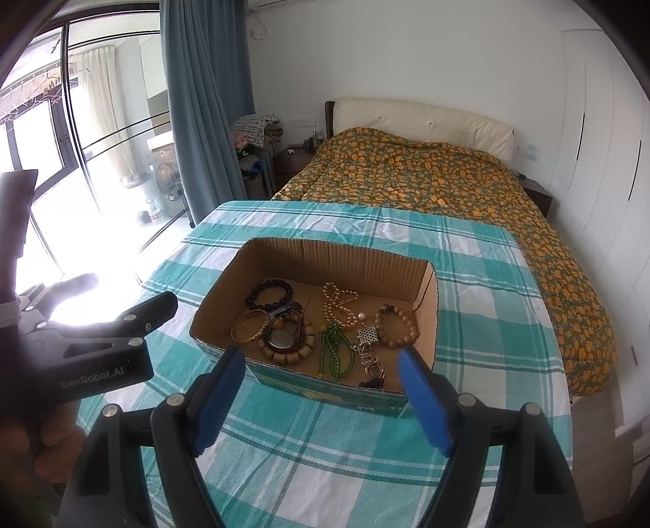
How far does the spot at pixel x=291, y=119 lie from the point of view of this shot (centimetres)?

approx. 213.3 centimetres

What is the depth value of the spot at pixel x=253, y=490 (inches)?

approx. 8.2 inches

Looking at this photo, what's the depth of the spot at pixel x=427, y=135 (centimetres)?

approx. 171.2 centimetres

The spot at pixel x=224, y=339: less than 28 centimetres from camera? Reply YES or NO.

NO

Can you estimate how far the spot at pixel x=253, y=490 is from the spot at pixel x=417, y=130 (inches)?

approx. 91.5 inches

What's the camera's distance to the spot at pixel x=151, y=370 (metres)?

approx. 0.093 metres

